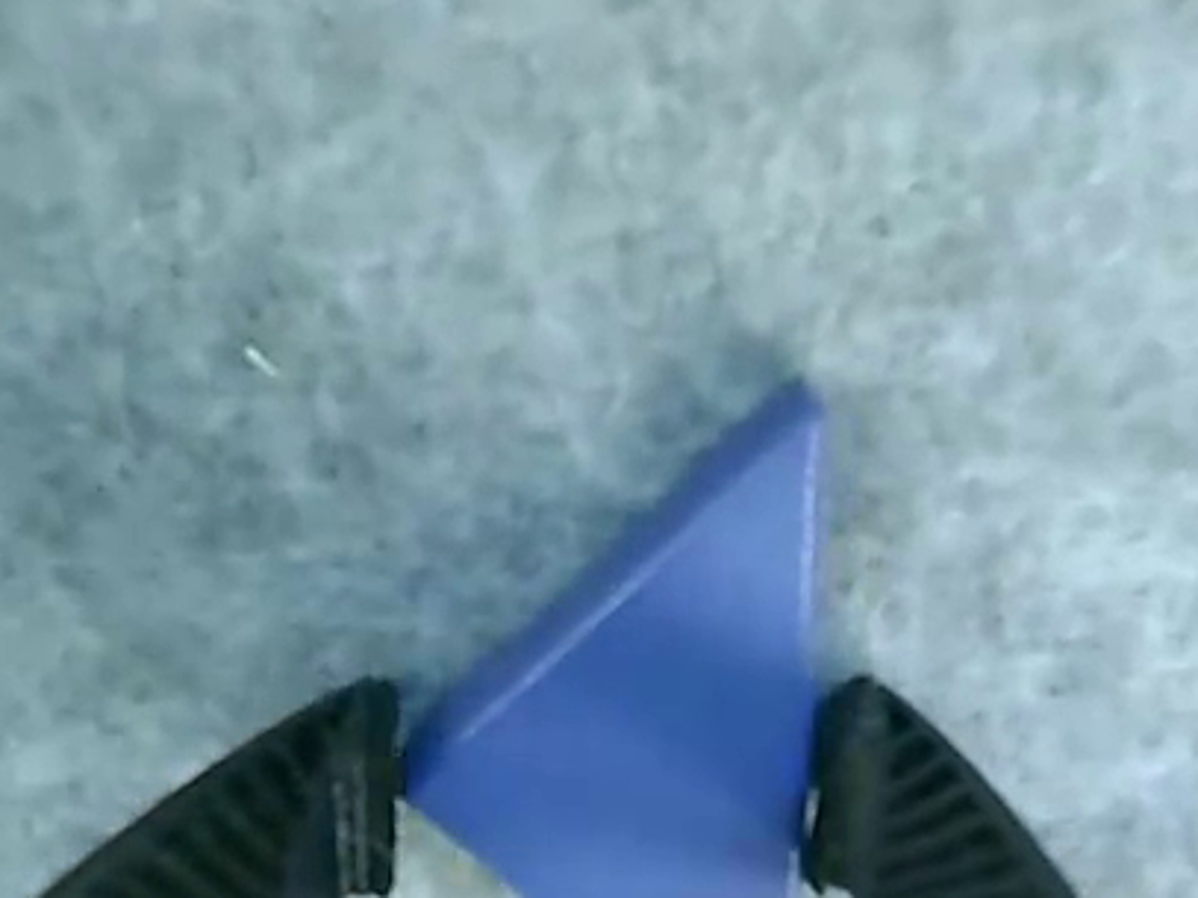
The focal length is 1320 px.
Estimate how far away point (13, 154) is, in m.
0.10
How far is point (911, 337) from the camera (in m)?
0.10
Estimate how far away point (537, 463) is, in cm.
11.1
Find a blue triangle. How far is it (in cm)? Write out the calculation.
Pixel: (619, 761)
Edge pixels: (431, 713), (806, 740)
Span in pixels = √((806 - 431)² + (740 - 713)²) = 376 px
True span ≈ 3.1 cm
Distance from the camera = focal length · true span / span in pixels = 1320 · 3.1 / 376 = 10.9 cm
